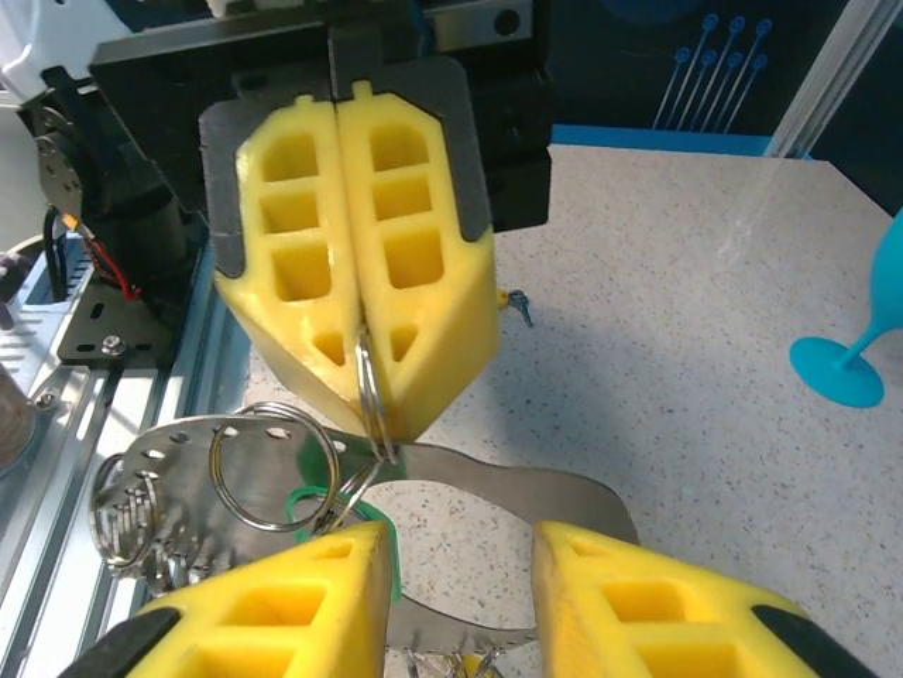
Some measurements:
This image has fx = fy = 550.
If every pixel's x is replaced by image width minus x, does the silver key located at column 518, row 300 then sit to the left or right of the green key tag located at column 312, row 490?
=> Left
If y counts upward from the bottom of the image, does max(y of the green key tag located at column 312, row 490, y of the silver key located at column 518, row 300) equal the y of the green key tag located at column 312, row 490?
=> No
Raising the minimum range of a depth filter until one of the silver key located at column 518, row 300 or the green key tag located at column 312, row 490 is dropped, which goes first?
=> The green key tag
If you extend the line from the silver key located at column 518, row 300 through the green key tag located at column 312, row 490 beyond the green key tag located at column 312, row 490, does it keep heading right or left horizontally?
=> Left
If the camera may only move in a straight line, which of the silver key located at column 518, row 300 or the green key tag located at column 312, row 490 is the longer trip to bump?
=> The silver key
